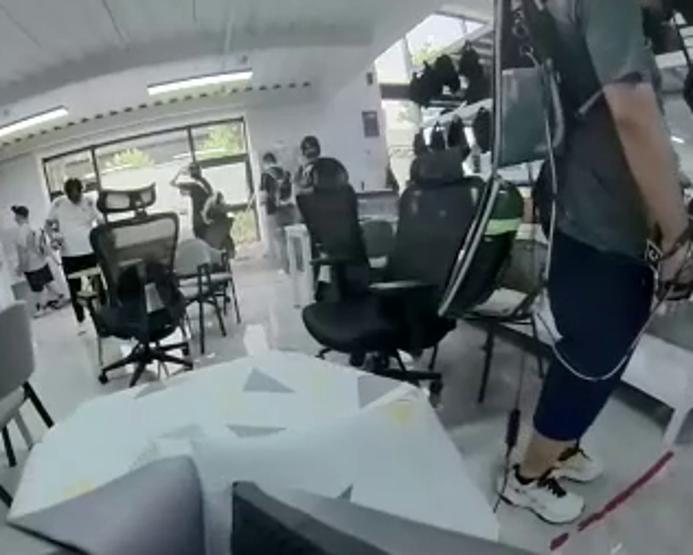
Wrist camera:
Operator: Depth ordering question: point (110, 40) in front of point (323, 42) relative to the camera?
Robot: yes
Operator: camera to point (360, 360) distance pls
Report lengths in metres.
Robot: 1.45 m
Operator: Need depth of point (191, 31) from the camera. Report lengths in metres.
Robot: 2.67 m
